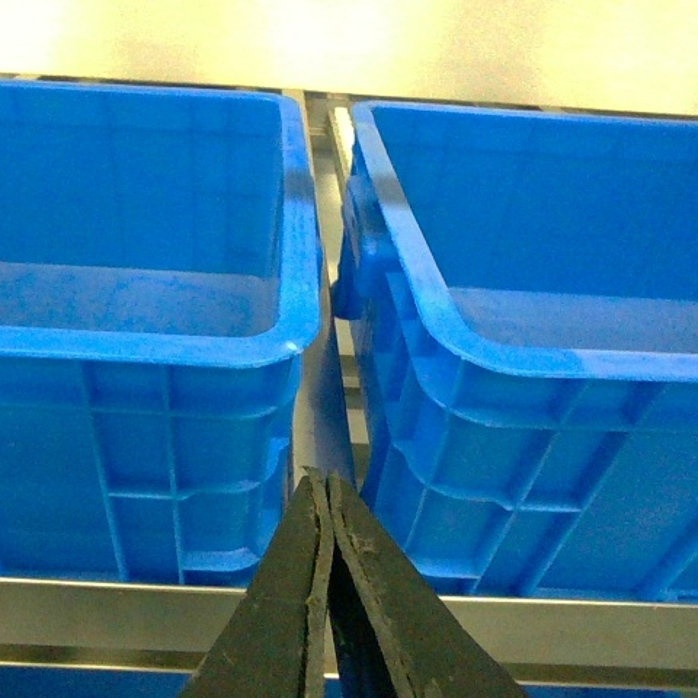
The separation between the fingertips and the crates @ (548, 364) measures 5.2 in.
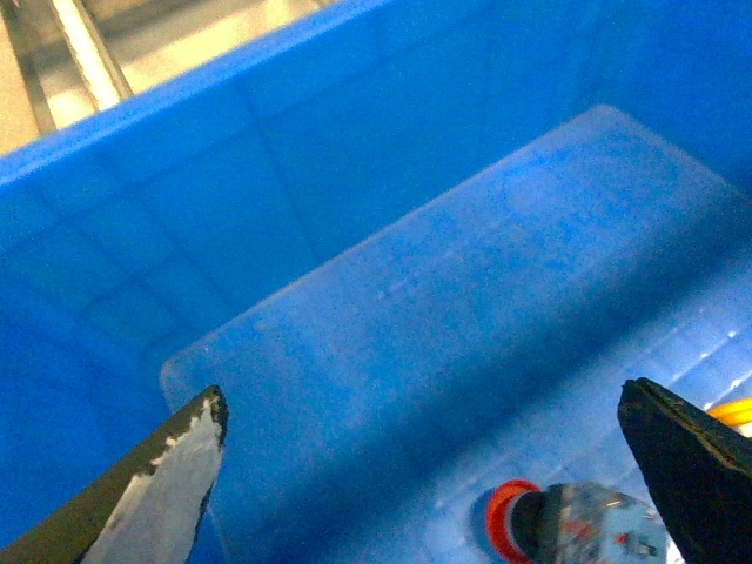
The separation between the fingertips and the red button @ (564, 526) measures 4.9 in.
